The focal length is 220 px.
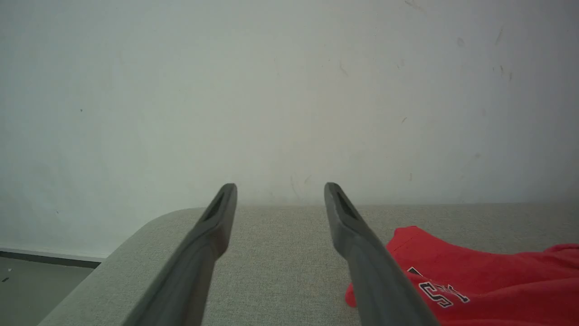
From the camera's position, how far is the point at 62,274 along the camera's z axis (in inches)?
28.90

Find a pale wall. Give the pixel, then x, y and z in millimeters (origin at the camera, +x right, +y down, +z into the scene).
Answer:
[289, 90], at (1, -114, 387)

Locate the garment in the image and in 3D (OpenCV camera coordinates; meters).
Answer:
[488, 280], at (0.200, 0.125, 0.213)

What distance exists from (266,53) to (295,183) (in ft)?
0.83

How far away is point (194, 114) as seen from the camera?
43.1 centimetres

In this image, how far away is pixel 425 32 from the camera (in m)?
0.33

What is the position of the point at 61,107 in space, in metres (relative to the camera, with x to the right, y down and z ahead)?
(-0.504, -0.108, 0.470)

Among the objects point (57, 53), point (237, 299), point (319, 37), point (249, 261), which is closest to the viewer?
point (237, 299)

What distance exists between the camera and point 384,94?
1.227ft

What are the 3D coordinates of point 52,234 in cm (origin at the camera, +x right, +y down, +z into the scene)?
(-75.2, 24.7, 66.5)

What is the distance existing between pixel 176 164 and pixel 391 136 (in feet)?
1.46

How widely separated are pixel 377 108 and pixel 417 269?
0.826 ft

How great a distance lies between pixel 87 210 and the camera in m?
0.59

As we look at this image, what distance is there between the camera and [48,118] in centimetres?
48.5

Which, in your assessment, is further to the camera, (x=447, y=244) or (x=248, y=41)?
(x=248, y=41)

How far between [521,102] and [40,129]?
1.00 m

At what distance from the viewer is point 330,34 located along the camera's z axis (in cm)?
34.4

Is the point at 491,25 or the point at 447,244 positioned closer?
the point at 447,244

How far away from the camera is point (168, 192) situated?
0.53m
